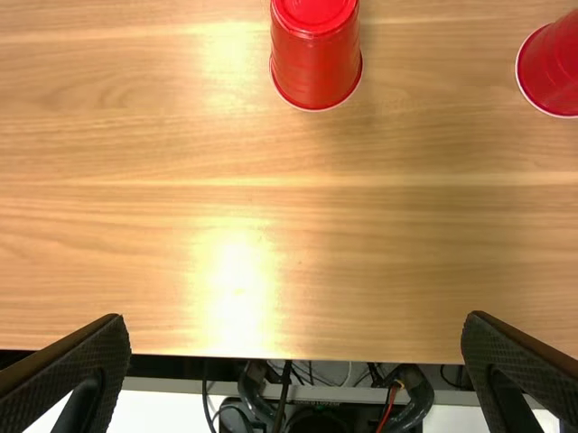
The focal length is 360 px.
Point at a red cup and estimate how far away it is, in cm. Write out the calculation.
Position in the image: (546, 62)
Opposite edges: (546, 25), (546, 113)
Span in the image = 113 - 25 = 88 px
Physical span ≈ 7.8 cm
Depth = focal length × physical span / span in the image = 360 × 7.8 / 88 = 31.9 cm
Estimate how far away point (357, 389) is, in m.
0.370
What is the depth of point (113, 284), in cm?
36.7
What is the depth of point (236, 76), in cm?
36.5
